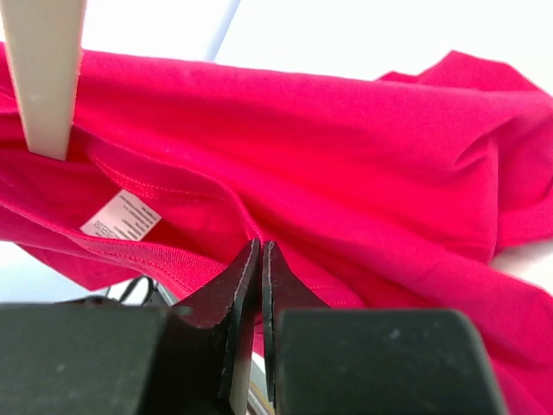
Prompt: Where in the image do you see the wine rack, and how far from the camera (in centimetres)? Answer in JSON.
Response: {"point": null, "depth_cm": null}

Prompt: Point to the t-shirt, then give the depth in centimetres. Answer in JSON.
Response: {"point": [346, 156], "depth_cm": 20.7}

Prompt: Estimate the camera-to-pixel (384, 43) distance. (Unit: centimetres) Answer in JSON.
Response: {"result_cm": 35.9}

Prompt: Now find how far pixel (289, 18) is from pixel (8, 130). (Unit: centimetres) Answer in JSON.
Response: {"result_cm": 48.9}

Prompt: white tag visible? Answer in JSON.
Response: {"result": true}

